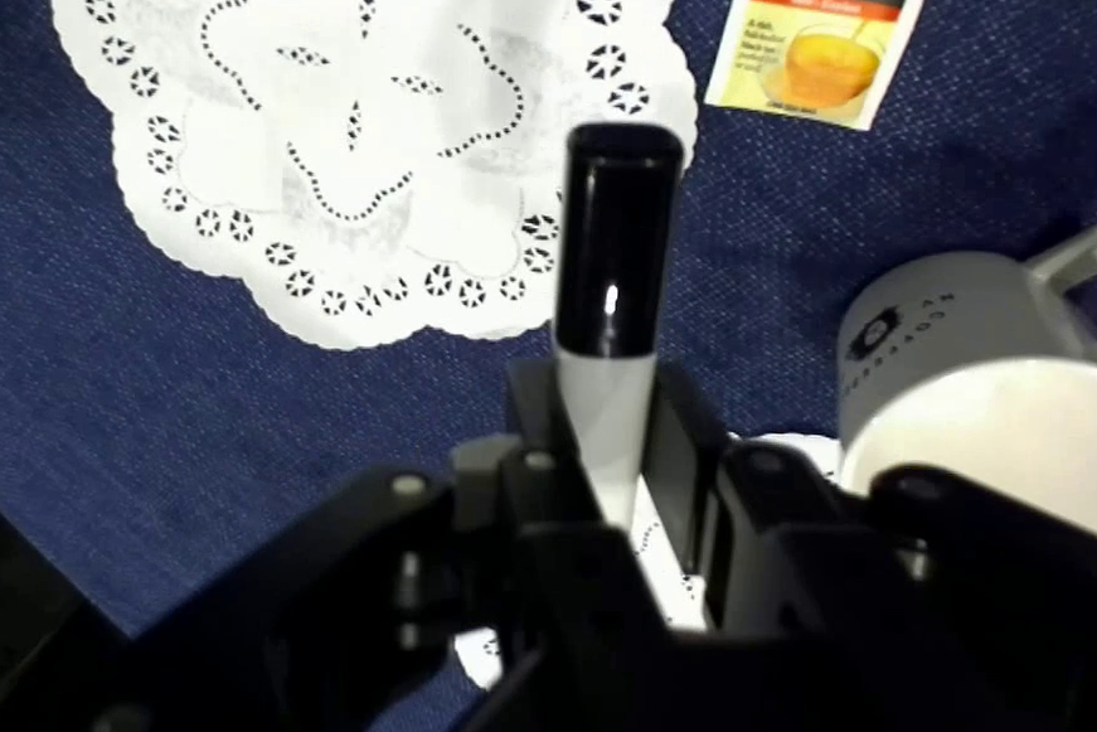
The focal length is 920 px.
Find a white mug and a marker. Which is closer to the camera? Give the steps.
White mug: pixel (994, 396), depth ≈ 29.8 cm
Marker: pixel (625, 156), depth ≈ 14.5 cm
Depths: 14.5 < 29.8
Answer: marker
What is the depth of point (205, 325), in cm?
43.6
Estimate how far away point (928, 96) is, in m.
0.307
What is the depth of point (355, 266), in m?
0.401
